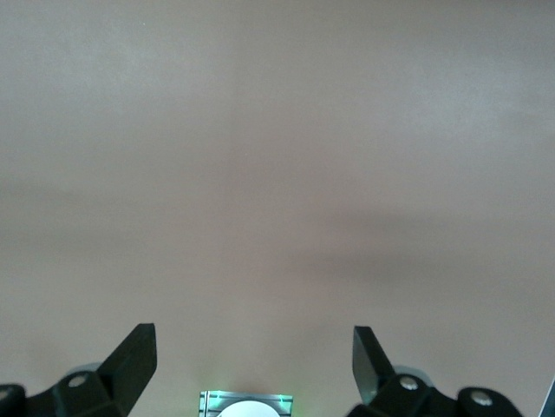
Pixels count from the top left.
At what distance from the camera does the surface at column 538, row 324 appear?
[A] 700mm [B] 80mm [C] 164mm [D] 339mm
A
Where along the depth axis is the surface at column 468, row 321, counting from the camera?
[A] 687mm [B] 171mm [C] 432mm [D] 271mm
A
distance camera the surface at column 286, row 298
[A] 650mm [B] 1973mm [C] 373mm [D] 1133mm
A
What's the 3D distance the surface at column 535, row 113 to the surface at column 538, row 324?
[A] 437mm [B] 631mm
A
